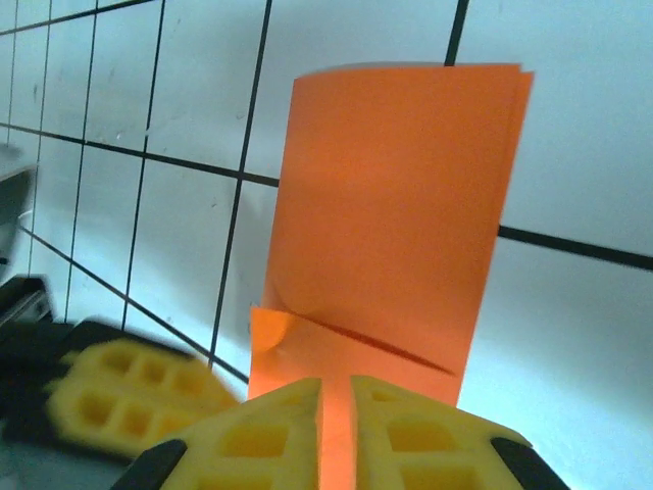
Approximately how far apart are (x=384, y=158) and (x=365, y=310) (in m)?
0.060

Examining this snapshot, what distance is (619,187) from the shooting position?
110mm

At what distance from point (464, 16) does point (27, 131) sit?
449 millimetres

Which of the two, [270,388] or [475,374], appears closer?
[475,374]

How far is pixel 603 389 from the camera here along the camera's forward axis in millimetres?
113

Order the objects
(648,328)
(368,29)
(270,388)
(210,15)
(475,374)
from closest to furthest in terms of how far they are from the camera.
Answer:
(648,328) → (475,374) → (368,29) → (270,388) → (210,15)

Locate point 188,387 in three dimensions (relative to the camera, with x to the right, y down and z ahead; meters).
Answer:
(-0.046, 0.046, 0.134)

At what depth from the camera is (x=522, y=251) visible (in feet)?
0.412

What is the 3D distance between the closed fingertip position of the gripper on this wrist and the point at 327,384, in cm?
8.2

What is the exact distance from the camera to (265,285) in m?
0.196

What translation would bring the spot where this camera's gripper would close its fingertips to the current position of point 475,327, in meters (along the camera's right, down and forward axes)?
(0.048, -0.008, 0.042)

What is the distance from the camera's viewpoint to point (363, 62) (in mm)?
161

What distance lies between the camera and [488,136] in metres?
0.132

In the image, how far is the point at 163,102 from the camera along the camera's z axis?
25.1cm

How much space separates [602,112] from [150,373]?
15.9 cm

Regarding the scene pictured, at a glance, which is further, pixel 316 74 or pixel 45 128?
pixel 45 128

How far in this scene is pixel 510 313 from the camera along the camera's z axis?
0.420ft

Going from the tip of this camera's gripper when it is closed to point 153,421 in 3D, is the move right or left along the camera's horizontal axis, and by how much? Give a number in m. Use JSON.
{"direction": "left", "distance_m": 0.052}

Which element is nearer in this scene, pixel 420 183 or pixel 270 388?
pixel 420 183

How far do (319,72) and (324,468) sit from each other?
6.71 inches

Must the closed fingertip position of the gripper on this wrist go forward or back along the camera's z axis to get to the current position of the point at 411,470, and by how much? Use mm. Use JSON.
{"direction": "back", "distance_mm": 36}

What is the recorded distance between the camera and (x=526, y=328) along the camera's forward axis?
4.92 inches

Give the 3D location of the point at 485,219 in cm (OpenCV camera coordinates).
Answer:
(5.2, -1.0, 13.2)

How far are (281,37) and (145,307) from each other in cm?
18.7

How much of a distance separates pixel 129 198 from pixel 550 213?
260 mm

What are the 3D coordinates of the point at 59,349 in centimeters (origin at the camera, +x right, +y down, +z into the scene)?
(-8.3, 3.1, 12.4)

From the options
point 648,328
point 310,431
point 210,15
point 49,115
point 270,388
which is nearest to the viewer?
point 310,431
